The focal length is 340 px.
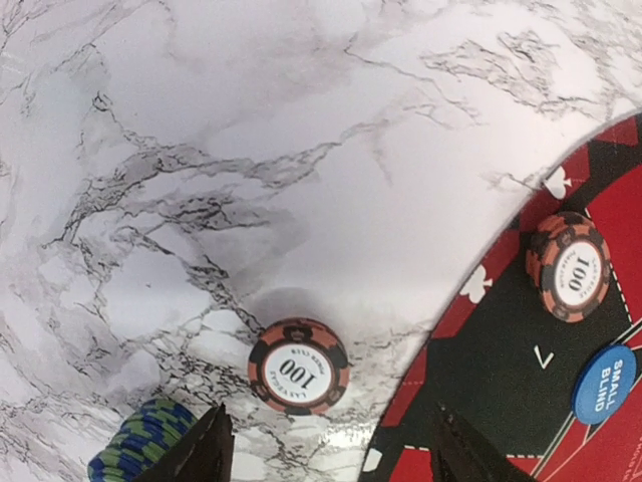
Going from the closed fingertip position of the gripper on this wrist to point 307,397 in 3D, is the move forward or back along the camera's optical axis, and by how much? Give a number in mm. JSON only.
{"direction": "forward", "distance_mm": 32}

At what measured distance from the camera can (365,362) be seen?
0.450 ft

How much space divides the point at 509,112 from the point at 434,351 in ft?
0.352

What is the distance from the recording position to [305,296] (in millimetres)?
134

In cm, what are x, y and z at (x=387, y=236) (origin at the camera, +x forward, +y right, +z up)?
(13.1, 2.4, 0.4)

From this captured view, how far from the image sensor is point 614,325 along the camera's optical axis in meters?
0.130

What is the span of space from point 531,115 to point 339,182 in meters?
0.092

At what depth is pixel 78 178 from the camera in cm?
13.1

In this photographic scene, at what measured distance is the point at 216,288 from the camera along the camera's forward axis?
0.443 feet

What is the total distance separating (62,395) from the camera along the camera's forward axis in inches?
5.73

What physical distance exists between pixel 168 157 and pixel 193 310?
0.218 ft

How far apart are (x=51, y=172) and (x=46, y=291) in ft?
0.208

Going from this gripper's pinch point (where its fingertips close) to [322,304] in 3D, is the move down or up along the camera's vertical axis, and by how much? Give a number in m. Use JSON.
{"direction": "up", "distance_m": 0.030}

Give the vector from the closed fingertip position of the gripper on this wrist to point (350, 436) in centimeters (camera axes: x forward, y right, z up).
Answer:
(4.9, 1.0, -3.5)

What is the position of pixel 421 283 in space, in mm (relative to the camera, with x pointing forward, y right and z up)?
(133, 38, -14)

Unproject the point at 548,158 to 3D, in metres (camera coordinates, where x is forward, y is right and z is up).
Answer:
(0.125, 0.098, 0.040)

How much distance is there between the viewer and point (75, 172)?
0.131 metres

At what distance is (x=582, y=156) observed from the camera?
0.122m

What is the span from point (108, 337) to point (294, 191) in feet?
0.381

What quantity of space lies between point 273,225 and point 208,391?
83 mm

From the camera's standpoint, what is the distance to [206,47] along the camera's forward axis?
0.406ft

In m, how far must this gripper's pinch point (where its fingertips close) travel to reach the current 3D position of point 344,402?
0.049
